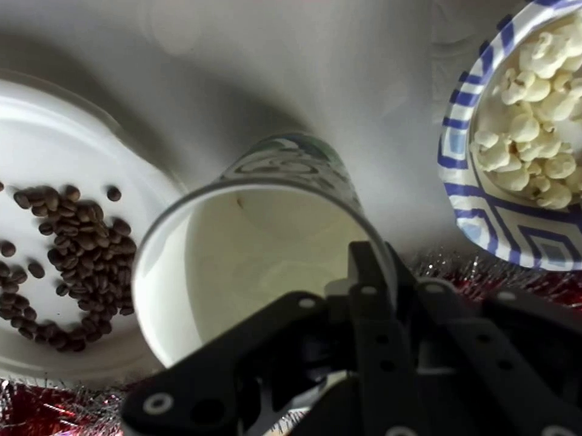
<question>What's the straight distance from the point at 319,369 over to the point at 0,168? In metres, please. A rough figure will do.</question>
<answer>0.23 m</answer>
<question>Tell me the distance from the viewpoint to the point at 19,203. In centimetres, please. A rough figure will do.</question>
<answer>26 cm</answer>
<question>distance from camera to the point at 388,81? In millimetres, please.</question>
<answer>225 mm</answer>
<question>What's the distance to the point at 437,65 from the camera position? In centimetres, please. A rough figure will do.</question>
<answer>22 cm</answer>
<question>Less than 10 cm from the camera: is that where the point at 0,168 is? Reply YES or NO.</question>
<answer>NO</answer>
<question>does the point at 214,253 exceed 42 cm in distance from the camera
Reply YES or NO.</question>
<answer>NO</answer>
